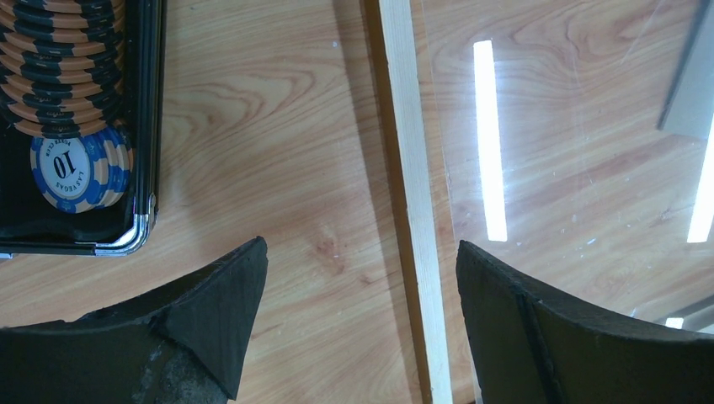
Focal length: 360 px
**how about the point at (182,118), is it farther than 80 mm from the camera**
Yes.

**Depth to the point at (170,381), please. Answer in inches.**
2.9 in.

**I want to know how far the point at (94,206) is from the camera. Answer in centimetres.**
14.8 cm.

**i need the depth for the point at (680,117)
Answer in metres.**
0.273 m.

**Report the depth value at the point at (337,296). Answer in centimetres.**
23.1 cm.

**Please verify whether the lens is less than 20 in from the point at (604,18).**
Yes.

